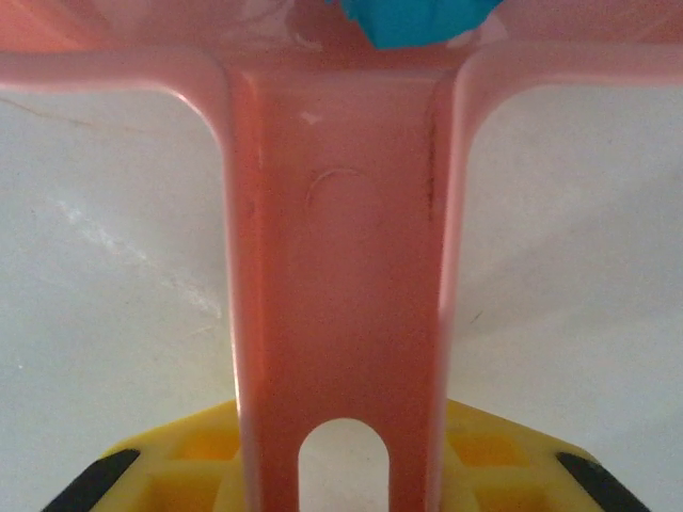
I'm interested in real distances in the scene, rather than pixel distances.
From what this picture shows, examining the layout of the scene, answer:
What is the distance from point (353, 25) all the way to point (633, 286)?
7.9 cm

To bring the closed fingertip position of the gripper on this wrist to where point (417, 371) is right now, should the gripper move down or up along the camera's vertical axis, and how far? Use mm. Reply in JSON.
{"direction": "up", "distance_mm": 16}

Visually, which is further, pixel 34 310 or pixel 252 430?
pixel 34 310

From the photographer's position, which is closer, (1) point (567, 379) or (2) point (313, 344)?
(2) point (313, 344)

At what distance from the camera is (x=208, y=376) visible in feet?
0.318

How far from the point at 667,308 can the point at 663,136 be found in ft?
0.127

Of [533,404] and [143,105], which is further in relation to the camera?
[533,404]

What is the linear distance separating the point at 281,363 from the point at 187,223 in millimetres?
39

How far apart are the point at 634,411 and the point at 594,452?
15 millimetres

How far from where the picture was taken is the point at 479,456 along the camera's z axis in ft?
0.237

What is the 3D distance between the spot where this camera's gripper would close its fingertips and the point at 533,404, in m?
0.046

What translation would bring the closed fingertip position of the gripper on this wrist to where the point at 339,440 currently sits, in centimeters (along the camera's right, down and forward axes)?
(-0.1, 1.2, 1.0)

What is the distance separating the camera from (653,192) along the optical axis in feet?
0.274

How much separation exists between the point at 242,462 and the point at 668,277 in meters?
0.094

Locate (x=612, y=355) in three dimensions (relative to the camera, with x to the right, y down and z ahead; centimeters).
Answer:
(6.3, 2.3, 9.7)

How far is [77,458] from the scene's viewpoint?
10.5cm

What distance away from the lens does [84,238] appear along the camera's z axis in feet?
0.279

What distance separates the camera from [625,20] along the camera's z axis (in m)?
0.073

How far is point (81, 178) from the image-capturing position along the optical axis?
0.081 meters

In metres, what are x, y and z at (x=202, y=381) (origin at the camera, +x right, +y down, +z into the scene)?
(-0.032, 0.029, 0.097)

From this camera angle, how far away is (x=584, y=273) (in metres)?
0.089

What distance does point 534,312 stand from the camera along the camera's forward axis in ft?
0.303

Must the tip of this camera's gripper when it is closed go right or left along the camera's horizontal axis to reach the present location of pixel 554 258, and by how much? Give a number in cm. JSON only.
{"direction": "right", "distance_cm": 4.4}

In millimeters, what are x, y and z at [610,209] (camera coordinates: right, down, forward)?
(55, -9, 85)

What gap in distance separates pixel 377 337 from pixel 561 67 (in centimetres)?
4.2
